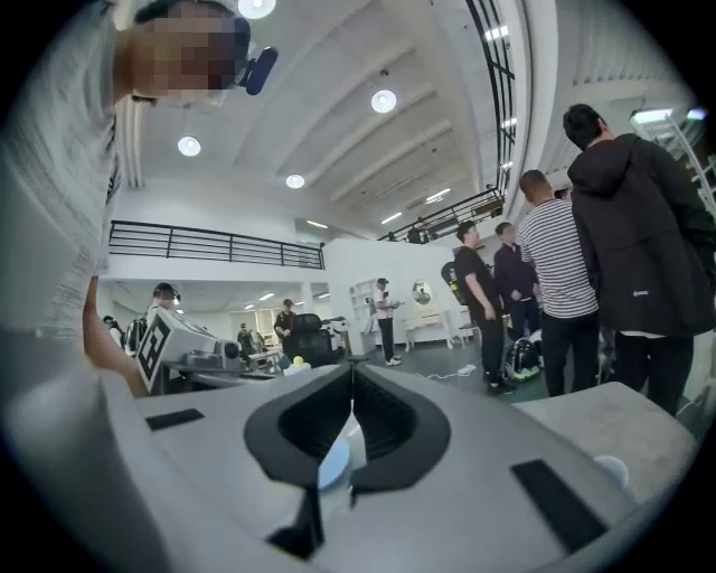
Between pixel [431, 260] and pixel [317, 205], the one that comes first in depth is pixel [431, 260].
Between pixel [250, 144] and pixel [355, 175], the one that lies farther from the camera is pixel [355, 175].
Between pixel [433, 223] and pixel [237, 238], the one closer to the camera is pixel [237, 238].
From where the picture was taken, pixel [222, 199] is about 3.54 metres away.
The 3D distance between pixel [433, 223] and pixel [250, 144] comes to 6.02 metres.
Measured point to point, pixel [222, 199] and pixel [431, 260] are 5.55 metres apart.
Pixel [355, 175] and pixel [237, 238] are 4.50 metres apart.
